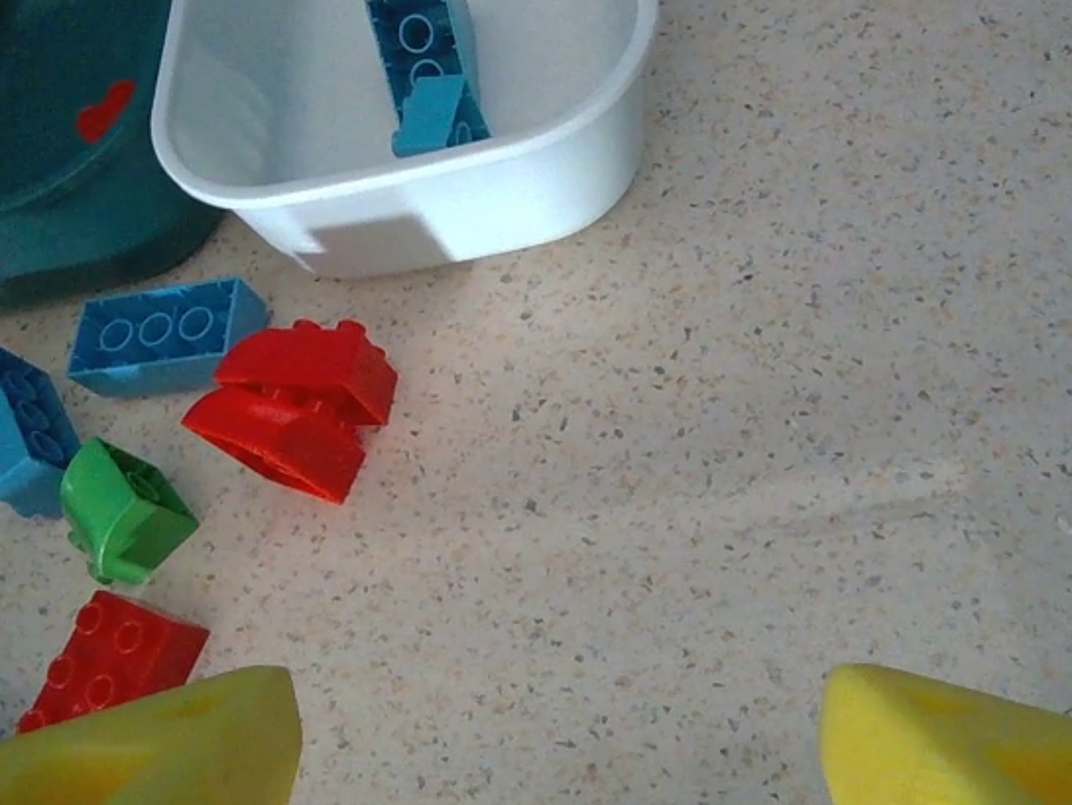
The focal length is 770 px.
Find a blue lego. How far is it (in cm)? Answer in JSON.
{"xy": [156, 341], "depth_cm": 27.5}
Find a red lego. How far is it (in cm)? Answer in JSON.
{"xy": [296, 392], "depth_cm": 23.9}
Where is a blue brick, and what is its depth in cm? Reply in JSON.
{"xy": [421, 26], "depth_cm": 29.3}
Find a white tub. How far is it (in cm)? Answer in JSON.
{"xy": [274, 121], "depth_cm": 30.8}
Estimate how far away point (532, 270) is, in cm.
27.1
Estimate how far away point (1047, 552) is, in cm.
20.1
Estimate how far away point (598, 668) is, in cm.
21.4
